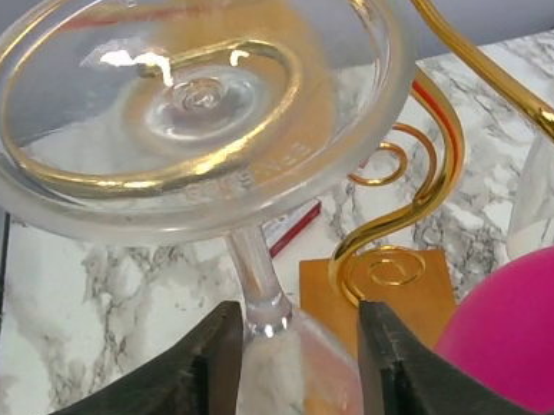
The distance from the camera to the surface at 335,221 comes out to 20.3 inches.
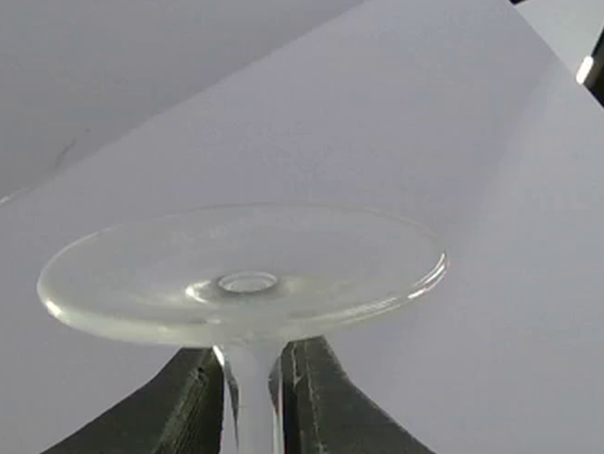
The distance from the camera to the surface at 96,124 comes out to 31.8 inches.
